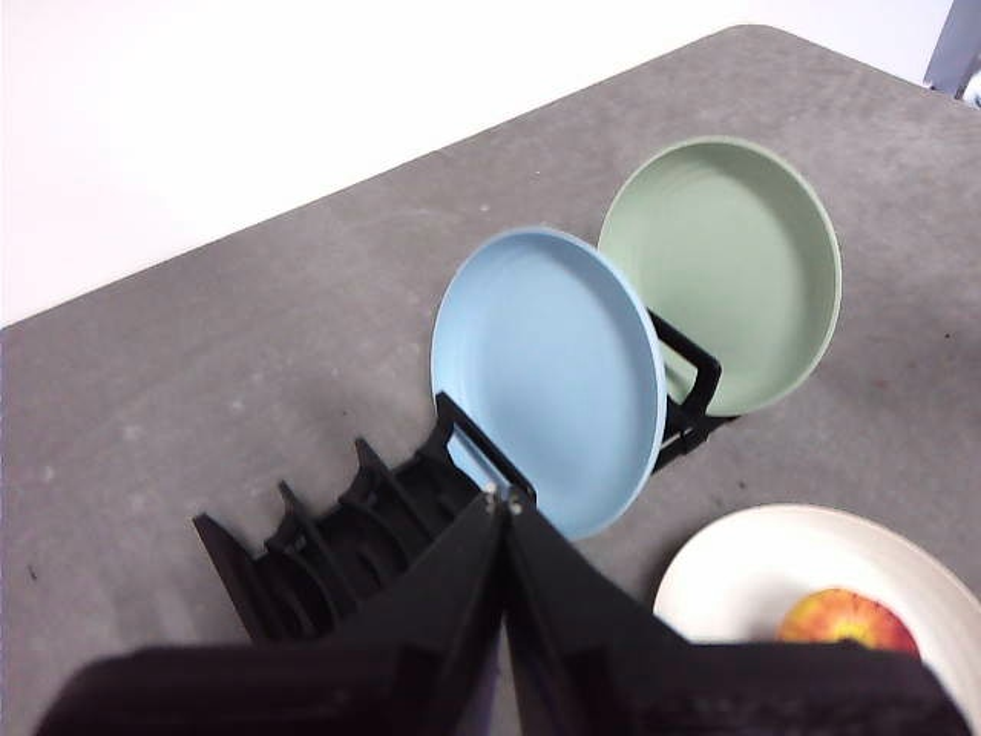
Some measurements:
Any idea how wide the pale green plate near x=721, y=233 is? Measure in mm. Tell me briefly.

Somewhere near 147mm.

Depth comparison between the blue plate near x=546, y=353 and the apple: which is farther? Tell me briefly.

The blue plate is deeper.

